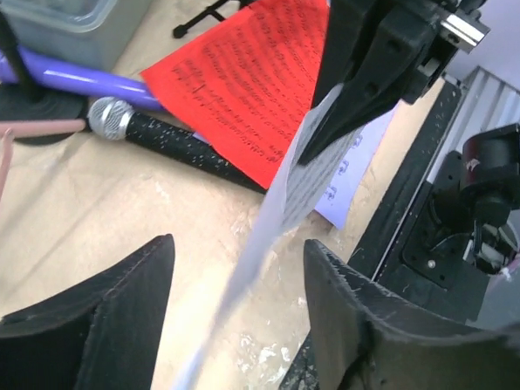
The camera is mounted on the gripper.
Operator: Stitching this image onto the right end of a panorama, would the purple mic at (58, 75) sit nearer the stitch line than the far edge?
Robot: Yes.
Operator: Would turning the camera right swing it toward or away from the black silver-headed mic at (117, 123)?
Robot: Away from.
